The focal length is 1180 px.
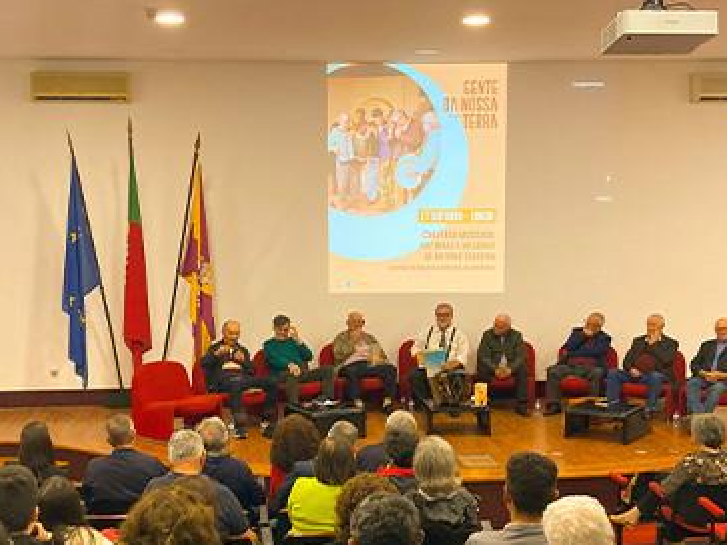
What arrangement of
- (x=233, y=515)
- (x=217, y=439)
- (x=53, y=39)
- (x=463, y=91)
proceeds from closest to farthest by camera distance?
1. (x=233, y=515)
2. (x=217, y=439)
3. (x=53, y=39)
4. (x=463, y=91)

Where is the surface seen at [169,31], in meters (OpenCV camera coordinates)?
(-1.57, -1.94, 9.54)

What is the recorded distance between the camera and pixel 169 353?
11.7 m

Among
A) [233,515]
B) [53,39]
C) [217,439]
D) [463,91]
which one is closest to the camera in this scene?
[233,515]

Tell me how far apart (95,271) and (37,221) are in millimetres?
869

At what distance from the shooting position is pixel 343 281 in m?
11.9

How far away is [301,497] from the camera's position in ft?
16.7

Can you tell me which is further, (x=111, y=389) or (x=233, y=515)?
(x=111, y=389)

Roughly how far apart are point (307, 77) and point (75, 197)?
8.50 ft

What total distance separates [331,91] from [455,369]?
10.1 ft

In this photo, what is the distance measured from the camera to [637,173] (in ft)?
40.0

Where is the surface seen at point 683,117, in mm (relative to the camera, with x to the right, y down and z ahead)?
(3271, -1580, 12206)

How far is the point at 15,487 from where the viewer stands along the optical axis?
152 inches

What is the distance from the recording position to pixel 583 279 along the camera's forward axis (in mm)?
12174

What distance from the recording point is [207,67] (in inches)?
459

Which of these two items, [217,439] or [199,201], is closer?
[217,439]

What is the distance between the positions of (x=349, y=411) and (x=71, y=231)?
3290 millimetres

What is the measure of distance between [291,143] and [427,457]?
738 centimetres

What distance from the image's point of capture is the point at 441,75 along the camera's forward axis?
1187cm

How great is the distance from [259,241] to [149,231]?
1099 millimetres

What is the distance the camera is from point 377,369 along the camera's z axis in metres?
11.1

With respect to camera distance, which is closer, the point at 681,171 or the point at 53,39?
the point at 53,39

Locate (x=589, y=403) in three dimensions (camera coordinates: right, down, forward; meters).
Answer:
(1.95, 1.14, 10.17)
